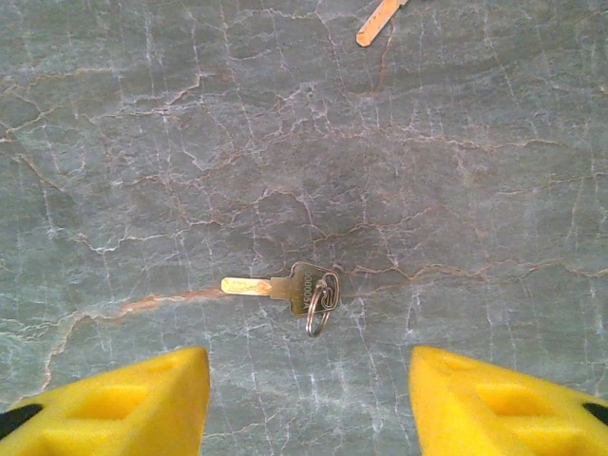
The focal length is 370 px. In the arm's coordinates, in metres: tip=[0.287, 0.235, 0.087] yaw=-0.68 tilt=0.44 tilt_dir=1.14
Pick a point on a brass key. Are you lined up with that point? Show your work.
Brass key: pixel (286, 286)
Spot straight below the gripper: (326, 301)
Gap right in the picture ≈ -0.018 m
Gap up in the picture ≈ 0.006 m
Picture right, in the arm's axes = (cos(yaw), sin(yaw)) = (cos(-0.68), sin(-0.68)) = (0.778, -0.629)
Picture up, in the arm's axes = (-sin(yaw), cos(yaw)) = (0.629, 0.778)
Move = gap right · picture right + gap up · picture up = -0.018 · (0.778, -0.629) + 0.006 · (0.629, 0.778) = (-0.010, 0.016) m
Target = tip + move = (0.287, 0.235) + (-0.010, 0.016) = (0.277, 0.251) m
Distance to move = √((-0.010)² + 0.016²) = 0.019 m
Lined up (within 0.02 m)? 0.019 < 0.02, so yes
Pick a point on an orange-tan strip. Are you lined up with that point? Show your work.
Orange-tan strip: pixel (380, 21)
Spot straight below the gripper: (326, 301)
Gap right in the picture ≈ 0.022 m
Gap up in the picture ≈ 0.119 m
Picture right, in the arm's axes = (cos(yaw), sin(yaw)) = (cos(-0.68), sin(-0.68)) = (0.778, -0.629)
Picture up, in the arm's axes = (-sin(yaw), cos(yaw)) = (0.629, 0.778)
Move = gap right · picture right + gap up · picture up = 0.022 · (0.778, -0.629) + 0.119 · (0.629, 0.778) = (0.092, 0.079) m
Target = tip + move = (0.287, 0.235) + (0.092, 0.079) = (0.379, 0.314) m
Distance to move = √(0.092² + 0.079²) = 0.121 m
Lined up (within 0.02 m)? 0.121 ≥ 0.02, so no
